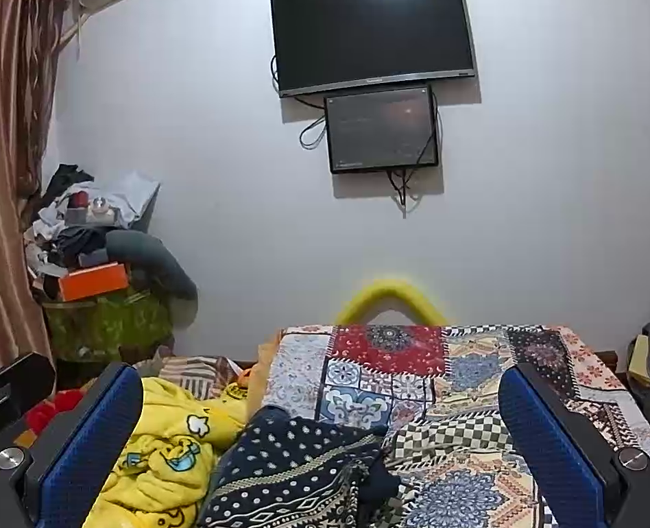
Q: How far into the scene is the spot at (259, 258), counting from the camera? (in m)
A: 1.70 m, roughly.
Q: How far into the scene is the spot at (459, 110), counting from the camera? (in m)
A: 1.37 m, roughly.
Q: How far into the scene is the spot at (57, 221), counting from the camera? (in m)
A: 1.55 m, roughly.
Q: How far into the scene is the spot at (241, 334), counting from the camera? (in m)
A: 1.81 m, roughly.
